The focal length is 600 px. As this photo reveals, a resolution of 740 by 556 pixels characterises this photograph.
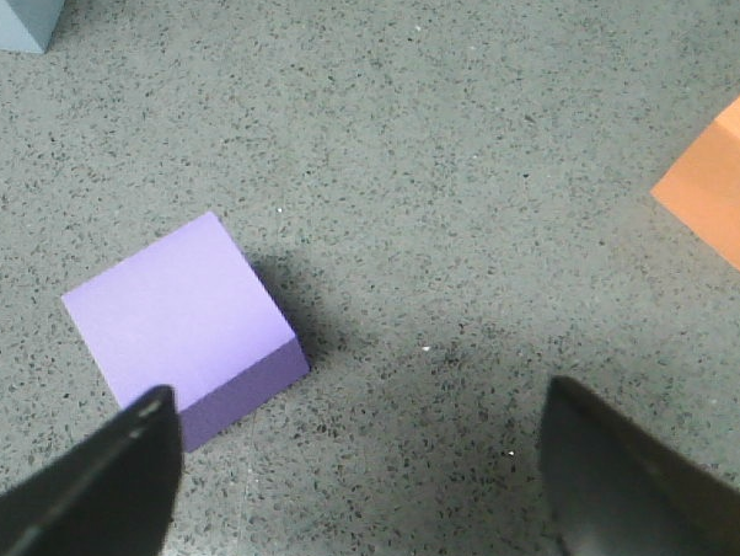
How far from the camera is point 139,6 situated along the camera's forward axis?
332 millimetres

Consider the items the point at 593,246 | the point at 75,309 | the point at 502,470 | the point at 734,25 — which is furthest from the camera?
the point at 734,25

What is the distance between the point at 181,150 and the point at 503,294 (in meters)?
0.173

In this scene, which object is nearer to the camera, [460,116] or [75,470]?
[75,470]

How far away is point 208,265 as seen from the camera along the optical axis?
0.718 ft

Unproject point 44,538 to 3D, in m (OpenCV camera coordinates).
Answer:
(-0.038, 0.030, 0.071)

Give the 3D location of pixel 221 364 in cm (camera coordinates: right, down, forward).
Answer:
(-5.1, 3.0, 20.7)

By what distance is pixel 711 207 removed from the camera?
0.894ft

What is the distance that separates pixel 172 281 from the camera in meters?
0.216

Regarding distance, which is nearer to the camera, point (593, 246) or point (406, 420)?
point (406, 420)

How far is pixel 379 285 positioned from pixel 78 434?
14.2 cm

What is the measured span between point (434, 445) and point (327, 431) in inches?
1.77

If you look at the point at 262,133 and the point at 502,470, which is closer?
the point at 502,470

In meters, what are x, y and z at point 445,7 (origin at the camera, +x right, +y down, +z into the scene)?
(0.042, -0.150, 0.335)

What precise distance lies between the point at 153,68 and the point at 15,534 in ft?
0.970

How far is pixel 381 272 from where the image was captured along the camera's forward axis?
0.281 metres

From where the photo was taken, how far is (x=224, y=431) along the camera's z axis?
0.256 meters

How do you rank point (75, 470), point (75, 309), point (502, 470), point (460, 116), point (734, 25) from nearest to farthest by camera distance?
point (75, 470), point (75, 309), point (502, 470), point (460, 116), point (734, 25)

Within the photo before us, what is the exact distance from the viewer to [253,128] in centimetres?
30.6

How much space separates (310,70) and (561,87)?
13.2 centimetres

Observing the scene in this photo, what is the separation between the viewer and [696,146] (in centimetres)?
25.8

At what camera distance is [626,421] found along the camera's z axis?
0.098 m
